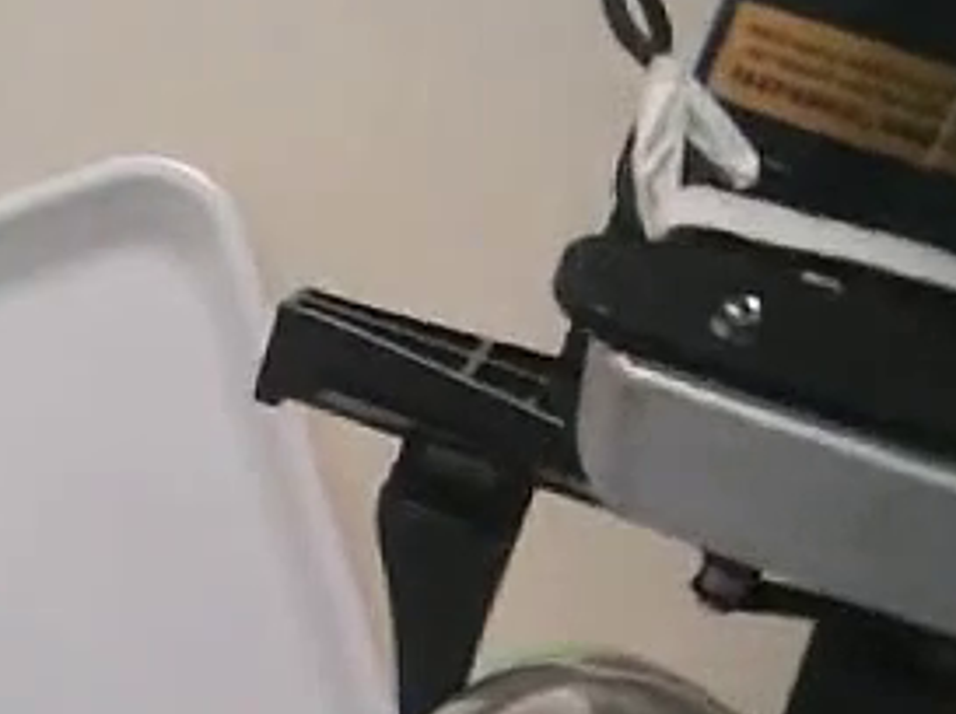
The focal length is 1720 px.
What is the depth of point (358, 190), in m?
0.45
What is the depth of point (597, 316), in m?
0.22
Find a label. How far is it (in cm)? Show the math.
Location: (793, 71)
Edge pixels: (867, 147), (898, 51)
Size in pixels = √((898 - 867)² + (147 - 51)²) = 101 px
True size ≈ 1.4 cm
Distance from the camera = focal length × true size / size in pixels = 1720 × 1.4 / 101 = 23.8 cm
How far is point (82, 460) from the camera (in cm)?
45.1
